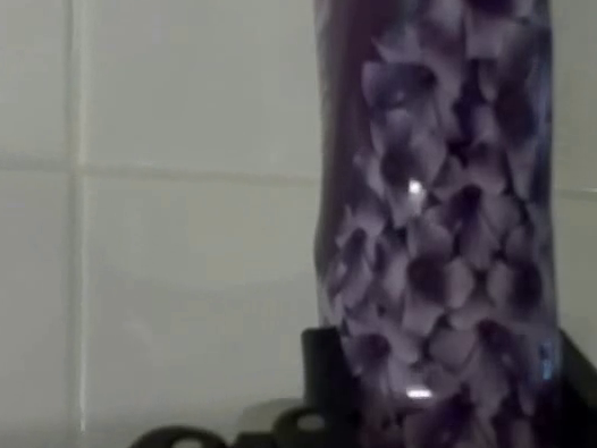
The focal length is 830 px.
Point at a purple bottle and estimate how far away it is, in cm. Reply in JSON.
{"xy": [432, 17], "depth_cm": 13.9}
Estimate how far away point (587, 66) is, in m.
0.34
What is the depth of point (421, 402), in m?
0.14
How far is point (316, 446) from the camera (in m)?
0.12
